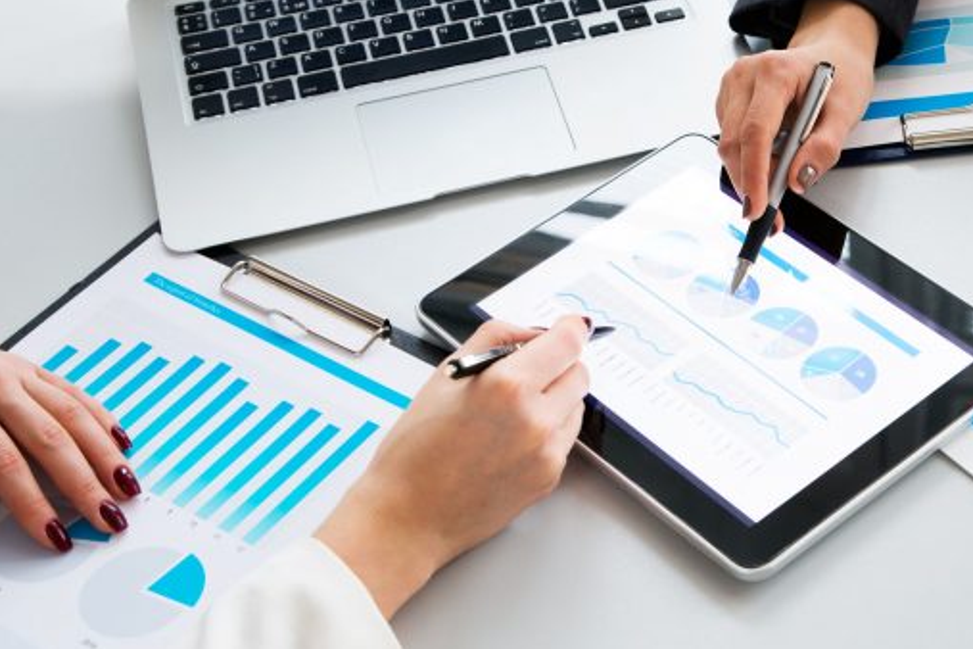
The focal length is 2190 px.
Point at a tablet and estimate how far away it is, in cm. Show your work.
Location: (743, 361)
Opposite edges: (478, 264), (950, 431)
Size in pixels = √((950 − 478)² + (431 − 264)²) = 501 px
Real size ≈ 23.4 cm
Depth = focal length × real size ÷ size in pixels = 2190 × 23.4 ÷ 501 = 102.3 cm
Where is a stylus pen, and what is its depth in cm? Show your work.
Location: (783, 168)
Opposite edges: (734, 292), (828, 64)
Size in pixels = √((828 − 734)² + (292 − 64)²) = 247 px
Real size ≈ 12.2 cm
Depth = focal length × real size ÷ size in pixels = 2190 × 12.2 ÷ 247 = 108.2 cm
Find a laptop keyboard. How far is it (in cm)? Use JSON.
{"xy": [421, 16], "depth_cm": 118.9}
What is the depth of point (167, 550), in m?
0.971
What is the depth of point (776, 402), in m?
1.001
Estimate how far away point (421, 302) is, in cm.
106.4
